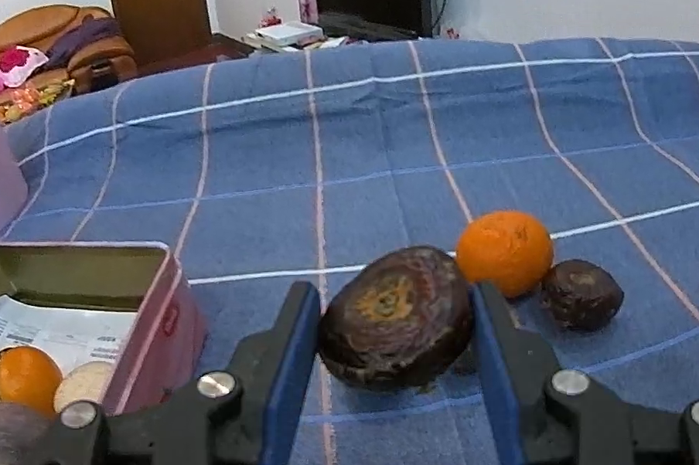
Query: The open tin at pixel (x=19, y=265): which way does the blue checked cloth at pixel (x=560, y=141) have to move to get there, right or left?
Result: left
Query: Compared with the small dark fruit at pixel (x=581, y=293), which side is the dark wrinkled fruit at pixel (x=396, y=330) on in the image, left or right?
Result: left
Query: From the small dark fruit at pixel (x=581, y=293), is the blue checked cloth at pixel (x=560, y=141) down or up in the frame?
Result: up
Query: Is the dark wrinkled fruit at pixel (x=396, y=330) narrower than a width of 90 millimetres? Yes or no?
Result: yes
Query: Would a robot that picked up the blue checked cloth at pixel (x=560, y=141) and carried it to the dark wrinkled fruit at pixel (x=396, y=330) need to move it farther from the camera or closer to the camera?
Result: closer
